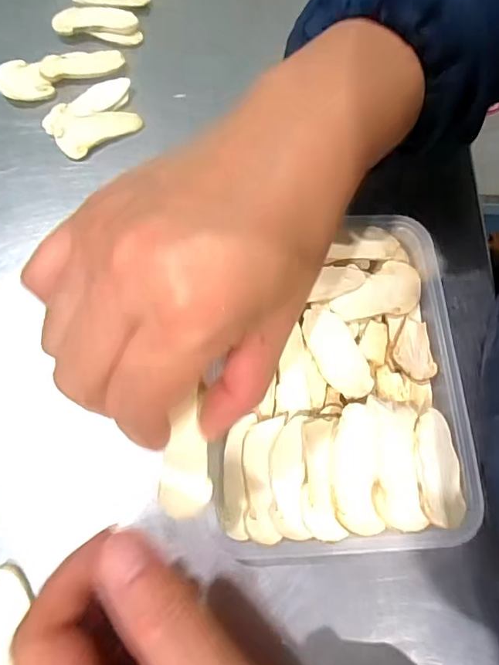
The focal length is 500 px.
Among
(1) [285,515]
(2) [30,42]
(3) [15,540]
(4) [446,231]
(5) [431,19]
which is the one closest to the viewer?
(5) [431,19]

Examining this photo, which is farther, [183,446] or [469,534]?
[469,534]

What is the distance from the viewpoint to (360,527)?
22.9 cm

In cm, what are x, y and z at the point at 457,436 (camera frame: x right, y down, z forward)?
(10.8, 5.4, 25.6)

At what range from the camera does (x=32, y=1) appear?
1.249 feet

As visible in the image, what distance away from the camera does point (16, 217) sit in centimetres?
32.1

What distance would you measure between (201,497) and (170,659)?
0.195ft

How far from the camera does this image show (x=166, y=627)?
0.162 m

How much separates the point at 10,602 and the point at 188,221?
0.206 metres

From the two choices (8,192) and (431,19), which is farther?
(8,192)

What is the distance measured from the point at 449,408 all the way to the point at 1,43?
1.327ft

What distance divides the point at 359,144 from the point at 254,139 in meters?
0.040

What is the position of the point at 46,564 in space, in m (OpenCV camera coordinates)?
(-0.098, 0.112, 0.254)

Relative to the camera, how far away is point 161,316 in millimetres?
151

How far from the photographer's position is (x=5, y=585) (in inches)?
9.80

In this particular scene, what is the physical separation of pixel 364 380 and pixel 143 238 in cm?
15.4

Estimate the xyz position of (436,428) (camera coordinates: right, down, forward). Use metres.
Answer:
(0.095, 0.048, 0.250)

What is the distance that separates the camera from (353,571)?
25.0 centimetres

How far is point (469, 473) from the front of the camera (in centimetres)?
24.8

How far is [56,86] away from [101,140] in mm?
61

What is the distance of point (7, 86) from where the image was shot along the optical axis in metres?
0.338

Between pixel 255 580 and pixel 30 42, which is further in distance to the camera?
pixel 30 42

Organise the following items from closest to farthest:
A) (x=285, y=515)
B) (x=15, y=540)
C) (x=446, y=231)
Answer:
(x=285, y=515) < (x=15, y=540) < (x=446, y=231)
